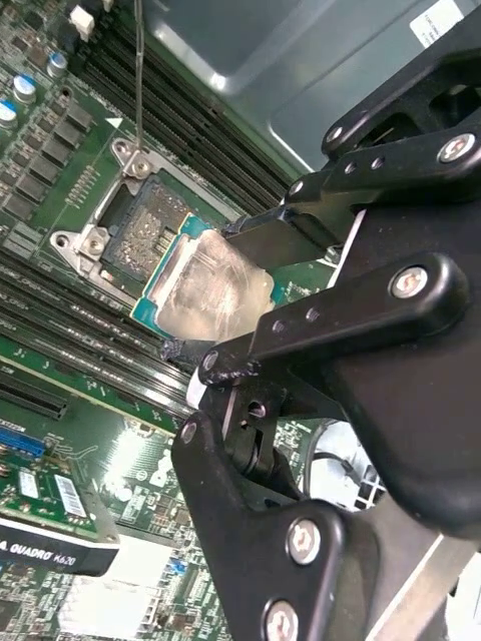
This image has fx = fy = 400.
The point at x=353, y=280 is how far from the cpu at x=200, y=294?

Close to 0.077 m.

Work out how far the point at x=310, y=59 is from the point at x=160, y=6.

About 0.079 m.

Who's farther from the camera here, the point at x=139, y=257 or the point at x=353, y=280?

The point at x=139, y=257 is deeper.

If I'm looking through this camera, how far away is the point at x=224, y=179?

Depth: 0.224 m.

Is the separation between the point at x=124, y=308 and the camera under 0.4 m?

Yep

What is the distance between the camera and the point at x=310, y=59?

Its depth is about 0.182 m.

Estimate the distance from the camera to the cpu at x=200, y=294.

0.142 m or so.

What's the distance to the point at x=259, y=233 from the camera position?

It's about 0.138 m away.

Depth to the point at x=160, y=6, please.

Approximately 0.192 m.

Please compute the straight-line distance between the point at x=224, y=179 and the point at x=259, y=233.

Somewhere around 0.100 m.

